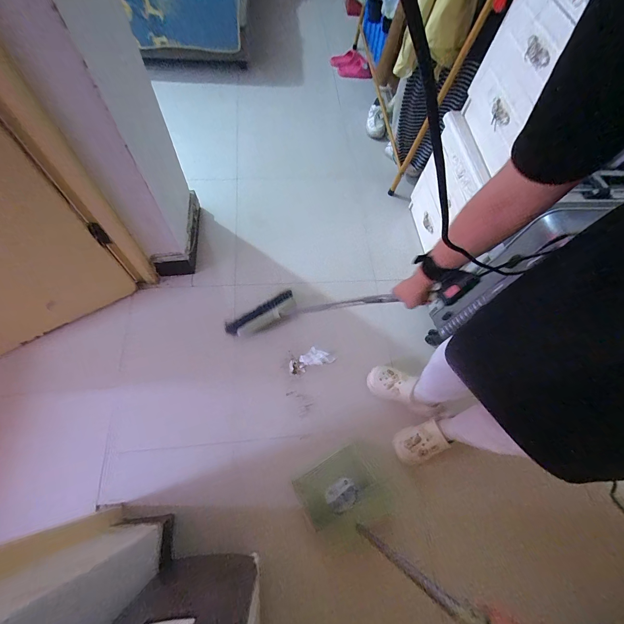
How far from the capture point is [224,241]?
52.82 inches

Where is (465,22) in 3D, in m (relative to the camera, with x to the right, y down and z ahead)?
(0.461, -0.873, 0.918)

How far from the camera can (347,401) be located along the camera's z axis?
111.0cm

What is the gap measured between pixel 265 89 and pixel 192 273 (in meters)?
1.237

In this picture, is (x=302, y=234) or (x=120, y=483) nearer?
(x=120, y=483)

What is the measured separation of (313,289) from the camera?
1289mm

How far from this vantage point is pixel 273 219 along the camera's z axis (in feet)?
4.836

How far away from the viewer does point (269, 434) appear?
1.025 meters

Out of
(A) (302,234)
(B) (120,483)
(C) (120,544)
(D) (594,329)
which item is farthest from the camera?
(A) (302,234)

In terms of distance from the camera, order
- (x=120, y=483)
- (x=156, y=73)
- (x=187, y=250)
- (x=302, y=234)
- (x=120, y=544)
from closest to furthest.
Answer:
(x=120, y=544) → (x=120, y=483) → (x=187, y=250) → (x=302, y=234) → (x=156, y=73)

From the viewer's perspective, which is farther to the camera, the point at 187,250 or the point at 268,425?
the point at 187,250

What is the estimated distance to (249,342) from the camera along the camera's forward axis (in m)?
1.168

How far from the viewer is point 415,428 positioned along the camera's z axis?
1.037 metres

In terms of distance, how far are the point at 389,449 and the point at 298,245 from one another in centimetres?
96.5

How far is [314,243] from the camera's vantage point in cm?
146.6

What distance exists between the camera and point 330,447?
102.5cm

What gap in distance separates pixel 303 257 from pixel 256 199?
357mm

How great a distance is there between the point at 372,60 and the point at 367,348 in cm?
165.5

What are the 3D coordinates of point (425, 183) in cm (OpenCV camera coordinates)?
(46.7, -52.7, 125.2)

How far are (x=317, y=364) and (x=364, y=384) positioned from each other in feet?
0.617

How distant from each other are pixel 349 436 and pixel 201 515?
1.650 ft

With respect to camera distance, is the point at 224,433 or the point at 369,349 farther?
the point at 369,349

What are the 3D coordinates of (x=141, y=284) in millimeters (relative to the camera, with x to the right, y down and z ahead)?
(-653, -106, 1168)
